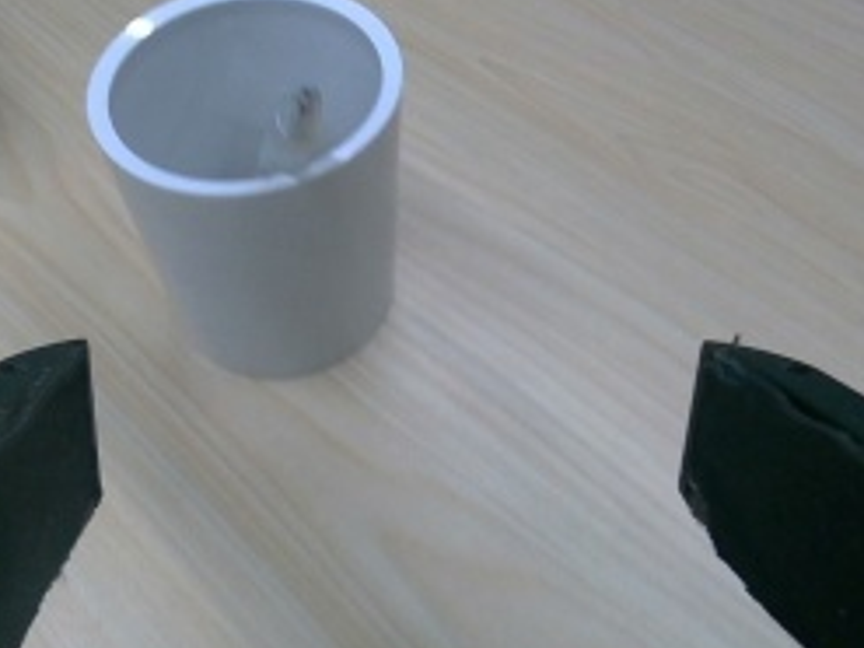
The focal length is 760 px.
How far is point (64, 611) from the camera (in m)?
0.226
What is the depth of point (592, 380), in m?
0.255
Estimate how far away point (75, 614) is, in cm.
22.5
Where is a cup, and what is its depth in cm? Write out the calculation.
Location: (260, 197)
Edge pixels: (143, 233), (399, 111)
Size in the image = √((399 - 143)² + (233 - 111)²) = 284 px
Actual size ≈ 7.6 cm
Depth = focal length × actual size / size in the image = 760 × 7.6 / 284 = 20.3 cm
